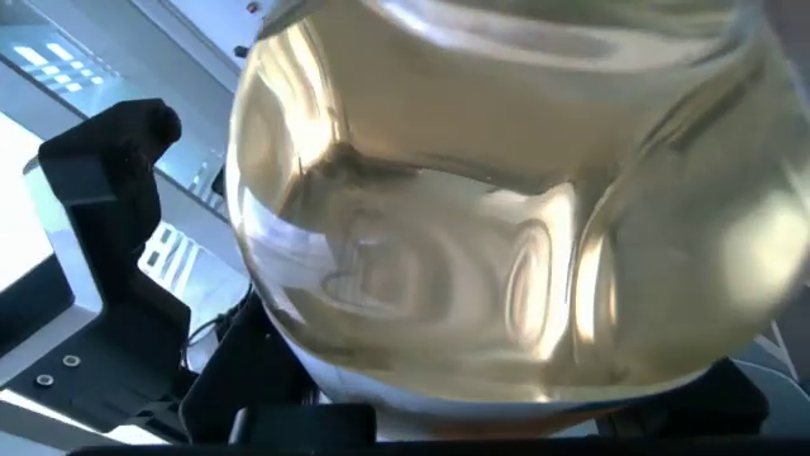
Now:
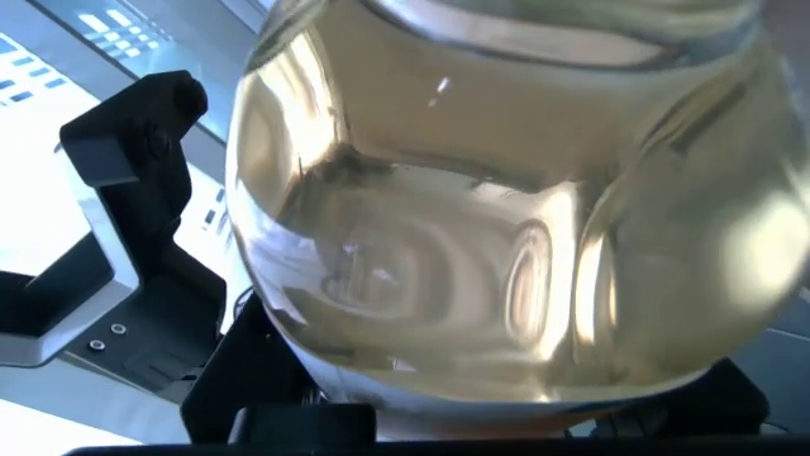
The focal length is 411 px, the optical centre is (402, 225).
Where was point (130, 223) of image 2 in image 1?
[101, 245]
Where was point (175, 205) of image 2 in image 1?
[143, 230]
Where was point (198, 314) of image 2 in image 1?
[160, 344]
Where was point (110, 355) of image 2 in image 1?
[58, 391]
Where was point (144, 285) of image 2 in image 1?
[108, 311]
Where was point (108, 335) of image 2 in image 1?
[58, 368]
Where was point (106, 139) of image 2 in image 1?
[88, 157]
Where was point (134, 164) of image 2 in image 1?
[113, 183]
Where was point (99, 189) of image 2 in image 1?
[70, 208]
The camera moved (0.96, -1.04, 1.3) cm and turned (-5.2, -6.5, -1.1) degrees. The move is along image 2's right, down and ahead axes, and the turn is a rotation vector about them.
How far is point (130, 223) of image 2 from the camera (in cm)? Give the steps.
Match in image 1: (101, 245)
Lens distortion: small
With the camera's turn undone = (101, 245) rotated by (5.2, 6.5, 1.1) degrees = (167, 203)
Disparity in x = 167 − 130 = 37 px
Pixels from centre = 167 − 402 = -235 px
Depth = (focal length × move right − pixels from centre × move ahead) ÷ disparity = (411 × 0.96 − (-235) × 1.3) ÷ 37 = (394.56 − (-305.5)) ÷ 37 = 700.06 ÷ 37 = 18.9 cm
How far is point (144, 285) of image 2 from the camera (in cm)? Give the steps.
Match in image 1: (108, 311)
Lens distortion: small
With the camera's turn undone = (108, 311) rotated by (5.2, 6.5, 1.1) degrees = (176, 263)
Disparity in x = 176 − 144 = 32 px
Pixels from centre = 176 − 402 = -226 px
Depth = (focal length × move right − pixels from centre × move ahead) ÷ disparity = (411 × 0.96 − (-226) × 1.3) ÷ 32 = (394.56 − (-293.8)) ÷ 32 = 688.36 ÷ 32 = 21.5 cm
